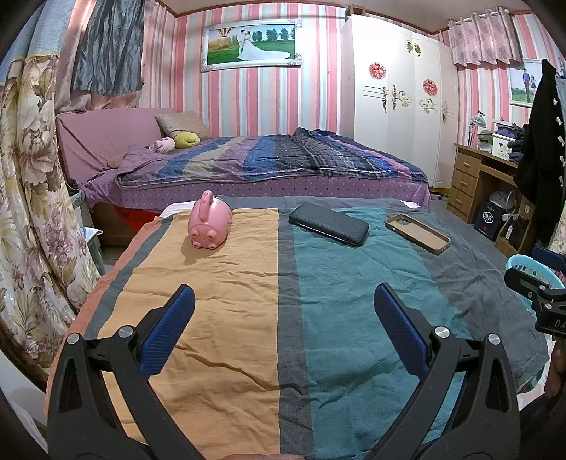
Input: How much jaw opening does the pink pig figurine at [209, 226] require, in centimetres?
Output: Around 7.4 centimetres, I'd say.
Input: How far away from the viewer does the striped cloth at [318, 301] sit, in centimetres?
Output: About 26.1 centimetres from the camera.
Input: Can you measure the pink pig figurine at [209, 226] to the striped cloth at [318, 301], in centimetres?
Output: That's roughly 20.5 centimetres.
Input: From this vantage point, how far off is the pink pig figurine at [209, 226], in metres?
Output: 0.342 metres.
